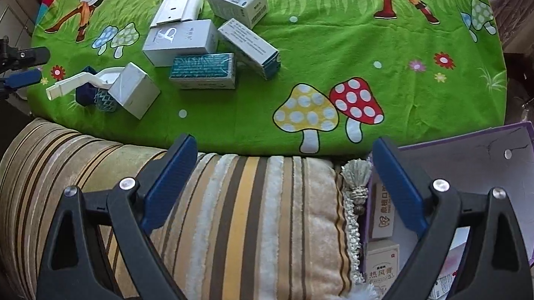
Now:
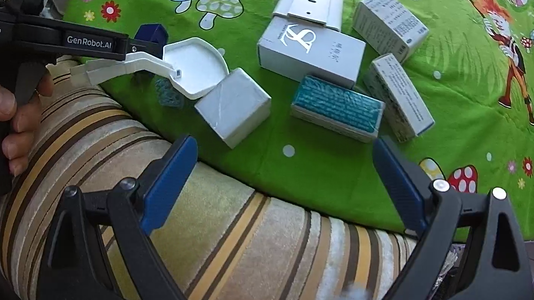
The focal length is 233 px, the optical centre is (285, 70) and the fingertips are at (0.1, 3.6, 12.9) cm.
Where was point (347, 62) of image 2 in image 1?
[198, 37]
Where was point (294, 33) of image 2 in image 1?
[162, 34]
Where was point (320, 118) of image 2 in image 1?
[189, 80]
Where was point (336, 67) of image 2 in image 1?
[190, 43]
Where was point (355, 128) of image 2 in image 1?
[212, 78]
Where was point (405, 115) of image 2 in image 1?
[249, 55]
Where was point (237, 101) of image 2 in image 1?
[129, 81]
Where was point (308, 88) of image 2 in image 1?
[177, 64]
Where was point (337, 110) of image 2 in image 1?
[197, 70]
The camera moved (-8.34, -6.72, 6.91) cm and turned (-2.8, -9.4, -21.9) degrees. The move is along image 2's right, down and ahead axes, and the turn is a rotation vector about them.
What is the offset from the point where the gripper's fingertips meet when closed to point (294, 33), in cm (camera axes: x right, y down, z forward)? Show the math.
In image 1: (162, 34)
Lens distortion: too large to triangulate
Estimated depth ≈ 19.2 cm
Right of the camera = (x - centre x) × depth / focal length = (294 - 285) × 19.2 / 233 = 0.7 cm
Down from the camera = (y - centre y) × depth / focal length = (33 - 70) × 19.2 / 233 = -3.0 cm
From the fingertips = (right, down, depth) - fingertips = (0.7, -3.0, 19.2) - (0.1, 3.6, 12.9) = (0.6, -6.6, 6.3) cm
Between the fingers? no
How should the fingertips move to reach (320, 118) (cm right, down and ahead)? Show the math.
In image 1: (189, 80)
Lens distortion: too large to triangulate
Estimated depth ≈ 17.0 cm
Right of the camera = (x - centre x) × depth / focal length = (320 - 285) × 17.0 / 233 = 2.6 cm
Down from the camera = (y - centre y) × depth / focal length = (118 - 70) × 17.0 / 233 = 3.5 cm
From the fingertips = (right, down, depth) - fingertips = (2.6, 3.5, 17.0) - (0.1, 3.6, 12.9) = (2.5, -0.1, 4.1) cm
Between the fingers? no
